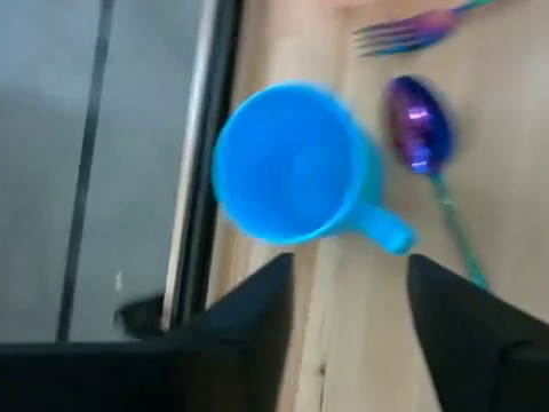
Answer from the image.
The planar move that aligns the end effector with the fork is 5 centimeters to the right and 8 centimeters up.
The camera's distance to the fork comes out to 26 centimeters.
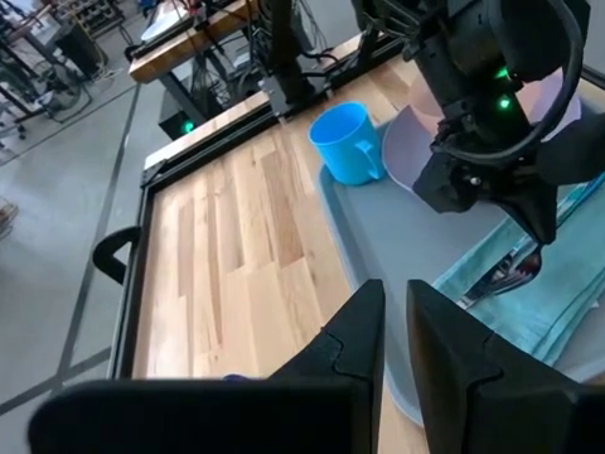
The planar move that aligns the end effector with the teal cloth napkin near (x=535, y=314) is 14 centimeters to the right and 14 centimeters down.
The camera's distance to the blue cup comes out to 54 centimeters.
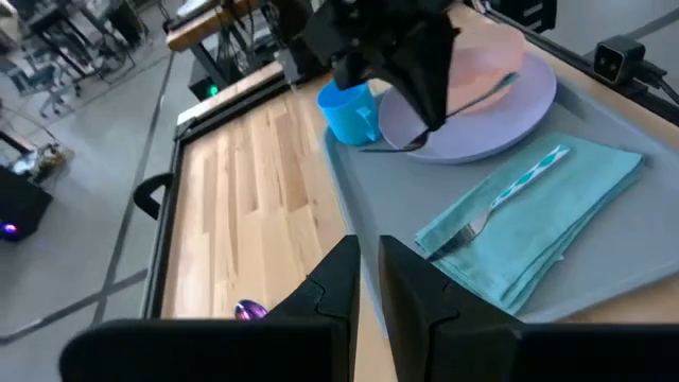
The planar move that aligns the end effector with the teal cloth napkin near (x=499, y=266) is 15 centimeters to the right and 14 centimeters down.
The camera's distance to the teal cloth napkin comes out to 36 centimeters.
